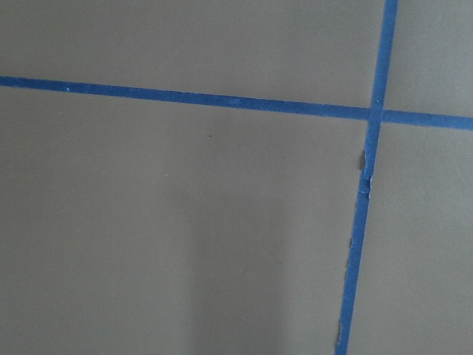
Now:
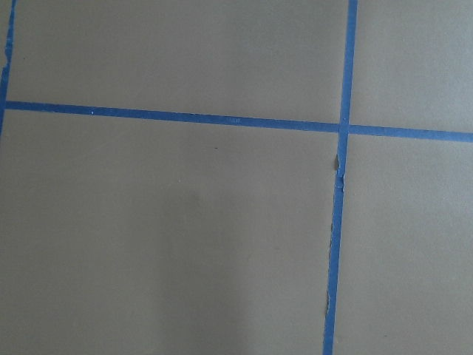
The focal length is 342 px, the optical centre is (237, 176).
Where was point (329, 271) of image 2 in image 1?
[343, 295]
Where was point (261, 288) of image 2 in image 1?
[259, 308]
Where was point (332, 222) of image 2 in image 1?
[351, 236]
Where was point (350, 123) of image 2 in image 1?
[385, 107]
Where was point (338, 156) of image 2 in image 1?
[365, 151]
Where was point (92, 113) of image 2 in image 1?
[68, 90]
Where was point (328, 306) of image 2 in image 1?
[339, 337]
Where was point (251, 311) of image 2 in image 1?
[245, 333]
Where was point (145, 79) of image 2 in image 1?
[127, 48]
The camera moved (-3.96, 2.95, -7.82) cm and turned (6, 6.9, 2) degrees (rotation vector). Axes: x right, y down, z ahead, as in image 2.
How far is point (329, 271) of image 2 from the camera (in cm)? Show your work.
Match in image 1: (343, 295)
Lens distortion: small
Corrected for the turn = (343, 295) rotated by (-6, -6.9, -2) degrees = (307, 329)
Shift in y = 329 - 271 = 58 px
Pixels from centre = 329 - 176 = 153 px
Depth = (focal length * move down - pixels from centre * move ahead) / shift = (342 * 2.95 - 153 * (-7.82)) / 58 = (1008.9 - (-1196.46)) / 58 = 2205.36 / 58 = 38.0 cm
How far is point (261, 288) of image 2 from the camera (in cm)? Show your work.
Match in image 1: (259, 308)
Lens distortion: small
Corrected for the turn = (259, 308) rotated by (-6, -6.9, -2) degrees = (223, 351)
Shift in y = 351 - 288 = 63 px
Pixels from centre = 351 - 176 = 175 px
Depth = (focal length * move down - pixels from centre * move ahead) / shift = (342 * 2.95 - 175 * (-7.82)) / 63 = (1008.9 - (-1368.5)) / 63 = 2377.4 / 63 = 37.7 cm
